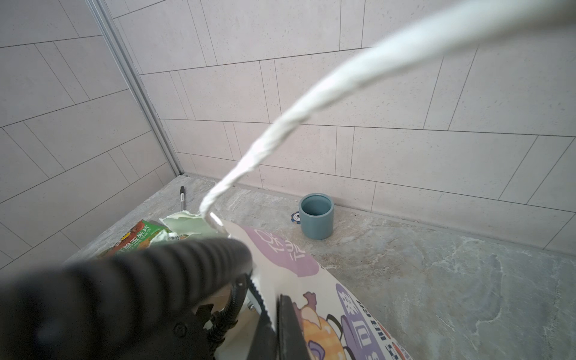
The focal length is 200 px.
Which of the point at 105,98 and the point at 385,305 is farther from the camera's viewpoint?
the point at 105,98

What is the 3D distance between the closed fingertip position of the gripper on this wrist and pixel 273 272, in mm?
20

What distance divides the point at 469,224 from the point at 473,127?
0.206 metres

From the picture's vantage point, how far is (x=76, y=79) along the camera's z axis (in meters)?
0.550

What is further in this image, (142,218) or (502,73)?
(142,218)

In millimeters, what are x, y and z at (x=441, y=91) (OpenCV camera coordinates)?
(274, -161, 337)

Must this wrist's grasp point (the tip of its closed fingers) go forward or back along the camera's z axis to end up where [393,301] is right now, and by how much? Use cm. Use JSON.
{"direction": "forward", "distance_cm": 25.2}

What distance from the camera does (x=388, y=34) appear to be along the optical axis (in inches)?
12.85

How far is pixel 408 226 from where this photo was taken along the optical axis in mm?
454

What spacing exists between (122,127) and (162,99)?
0.154 meters

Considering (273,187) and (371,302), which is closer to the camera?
(371,302)

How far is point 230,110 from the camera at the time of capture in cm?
56.1

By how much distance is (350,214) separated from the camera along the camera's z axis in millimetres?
508

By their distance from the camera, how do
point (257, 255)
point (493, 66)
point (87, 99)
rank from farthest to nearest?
point (87, 99) → point (493, 66) → point (257, 255)

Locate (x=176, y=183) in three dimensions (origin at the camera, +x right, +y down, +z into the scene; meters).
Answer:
(-0.376, -0.038, 0.750)

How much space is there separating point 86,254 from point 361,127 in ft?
2.479

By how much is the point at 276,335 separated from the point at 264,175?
0.585 m

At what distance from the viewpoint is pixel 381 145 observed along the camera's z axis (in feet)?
1.411

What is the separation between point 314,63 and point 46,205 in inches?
29.52

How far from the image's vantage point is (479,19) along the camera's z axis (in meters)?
0.049

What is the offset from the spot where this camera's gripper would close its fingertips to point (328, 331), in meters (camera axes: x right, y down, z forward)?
(0.030, 0.022, 0.019)

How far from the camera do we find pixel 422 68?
1.086ft

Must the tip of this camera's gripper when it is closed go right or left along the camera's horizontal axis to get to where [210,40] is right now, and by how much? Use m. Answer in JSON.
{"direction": "left", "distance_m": 0.157}

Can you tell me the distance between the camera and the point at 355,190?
1.708 ft

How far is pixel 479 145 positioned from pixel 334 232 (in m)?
0.300

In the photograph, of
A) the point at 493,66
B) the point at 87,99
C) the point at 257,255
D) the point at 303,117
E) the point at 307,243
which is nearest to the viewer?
the point at 303,117

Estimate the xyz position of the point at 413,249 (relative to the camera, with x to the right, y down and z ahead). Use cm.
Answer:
(27.8, 10.7, 41.2)
